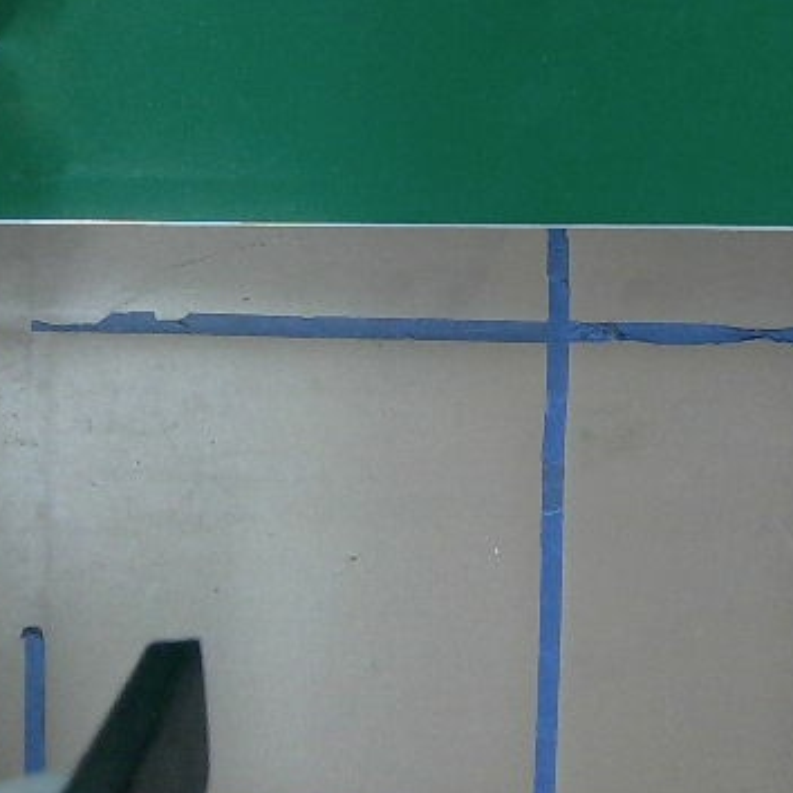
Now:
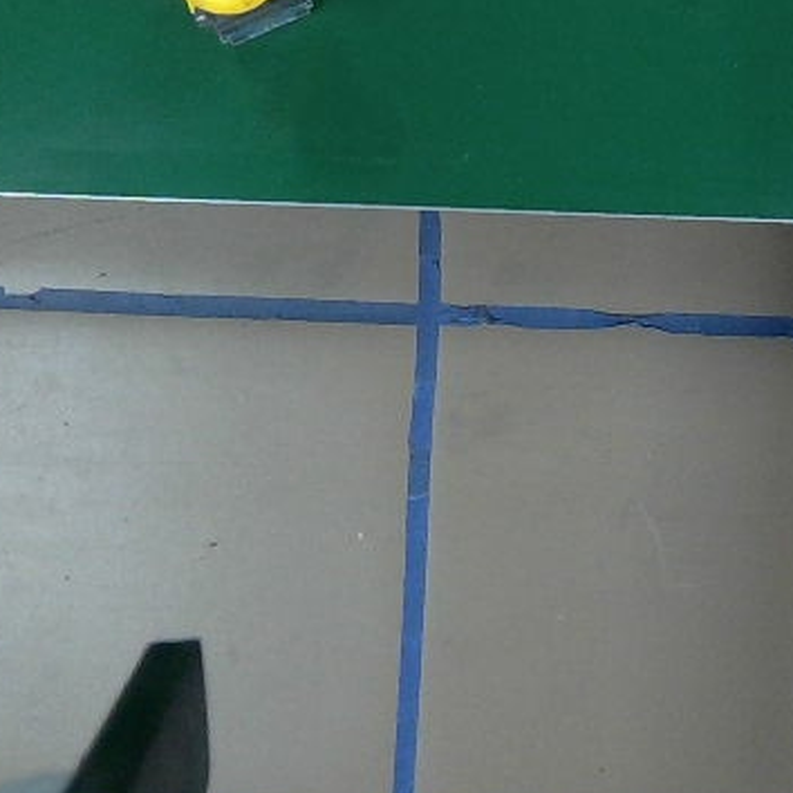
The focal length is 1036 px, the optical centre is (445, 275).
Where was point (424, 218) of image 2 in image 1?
[551, 238]
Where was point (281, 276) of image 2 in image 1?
[414, 297]
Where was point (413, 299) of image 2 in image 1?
[542, 317]
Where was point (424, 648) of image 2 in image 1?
[561, 663]
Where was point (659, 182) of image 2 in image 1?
[792, 194]
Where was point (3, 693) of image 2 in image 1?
hidden
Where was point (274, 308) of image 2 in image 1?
[408, 328]
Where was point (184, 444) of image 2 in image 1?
[325, 461]
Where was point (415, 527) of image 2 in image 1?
[550, 542]
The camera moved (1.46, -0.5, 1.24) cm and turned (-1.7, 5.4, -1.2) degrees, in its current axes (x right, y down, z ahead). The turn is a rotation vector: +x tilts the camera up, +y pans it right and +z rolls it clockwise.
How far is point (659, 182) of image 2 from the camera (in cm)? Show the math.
Same point in image 1: (792, 194)
Lens distortion: small
Corrected for the turn = (792, 194) rotated by (1.7, -5.4, 1.2) degrees = (689, 172)
Shift in x = 689 - 659 = 30 px
Pixels from centre = 689 - 445 = 244 px
Depth = (focal length · move right - pixels from centre · move ahead) / shift = (1036 · 1.46 - 244 · 1.24) / 30 = (1512.56 - 302.56) / 30 = 1210 / 30 = 40.3 cm
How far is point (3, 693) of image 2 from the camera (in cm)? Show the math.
Same point in image 1: hidden, so can't triangulate
Depth ≈ 47.5 cm
